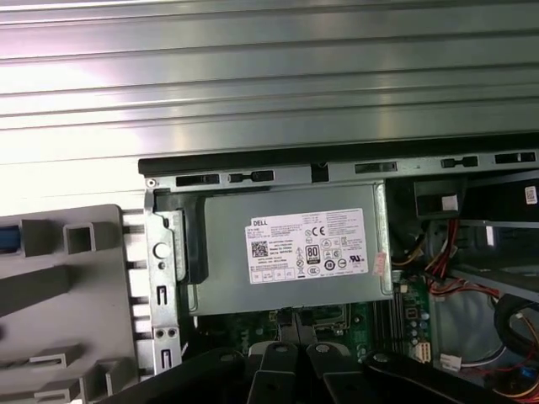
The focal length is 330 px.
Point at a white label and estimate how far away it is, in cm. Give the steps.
Pixel: (317, 244)
Endpoints: (247, 251), (365, 240)
Size in pixels = √((365 − 247)² + (251 − 240)²) = 119 px
Actual size ≈ 7.7 cm
Depth = focal length × actual size / size in pixels = 330 × 7.7 / 119 = 21.4 cm
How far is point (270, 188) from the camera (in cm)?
21.3
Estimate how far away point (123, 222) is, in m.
0.37
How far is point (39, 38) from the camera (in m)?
0.37
